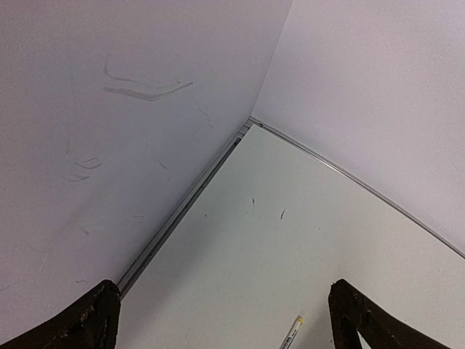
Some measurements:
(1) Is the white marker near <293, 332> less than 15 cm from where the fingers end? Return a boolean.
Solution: False
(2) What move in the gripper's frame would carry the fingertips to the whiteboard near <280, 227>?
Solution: 9.9 cm to the right, then 20.3 cm down, then 29.8 cm forward
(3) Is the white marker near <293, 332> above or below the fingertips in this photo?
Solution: Below
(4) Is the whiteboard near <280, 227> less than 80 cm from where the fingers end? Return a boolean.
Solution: True
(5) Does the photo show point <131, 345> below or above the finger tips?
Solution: Below
